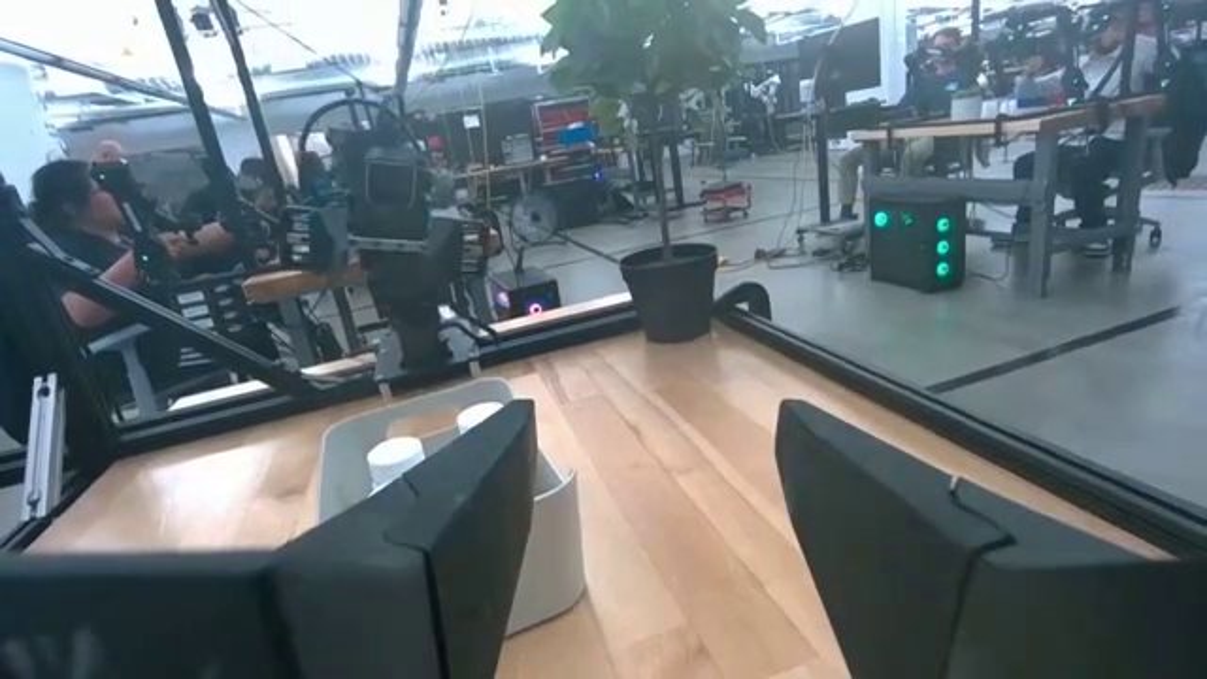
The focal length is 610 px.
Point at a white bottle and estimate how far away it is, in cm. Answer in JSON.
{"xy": [396, 453], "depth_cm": 40.5}
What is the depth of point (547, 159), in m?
4.85
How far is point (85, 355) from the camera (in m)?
0.64
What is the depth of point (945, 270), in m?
3.33
